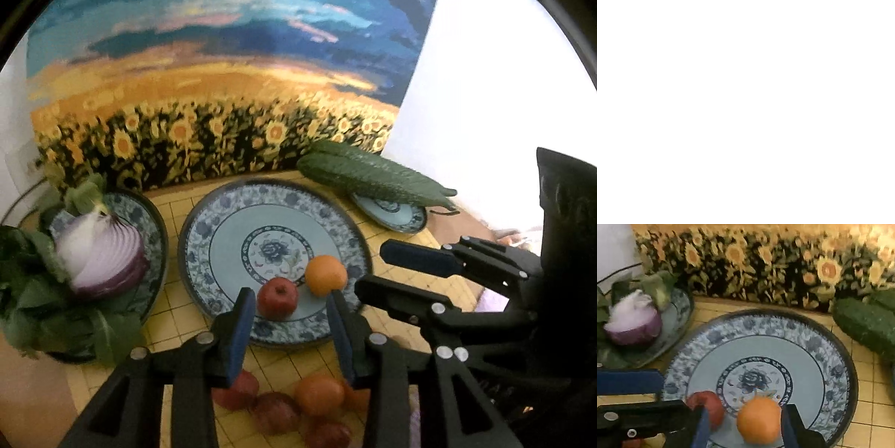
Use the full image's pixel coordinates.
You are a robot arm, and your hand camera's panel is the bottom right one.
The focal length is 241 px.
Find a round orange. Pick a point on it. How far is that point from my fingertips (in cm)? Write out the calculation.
Where the fingertips would meet: pixel (749, 414), depth ≈ 12.9 cm
Round orange: pixel (759, 419), depth ≈ 16.2 cm
Ahead = object depth - fingertip depth = 16.2 - 12.9 = 3.3 cm
Right of the fingertips ≈ 0.7 cm
Down from the fingertips ≈ 1.3 cm
Total distance = sqrt(ahead^2 + right^2 + down^2) = sqrt(3.3^2 + 0.7^2 + 1.3^2) = 3.6 cm
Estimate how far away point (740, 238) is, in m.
0.26
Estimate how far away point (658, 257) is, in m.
0.32
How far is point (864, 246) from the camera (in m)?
0.21
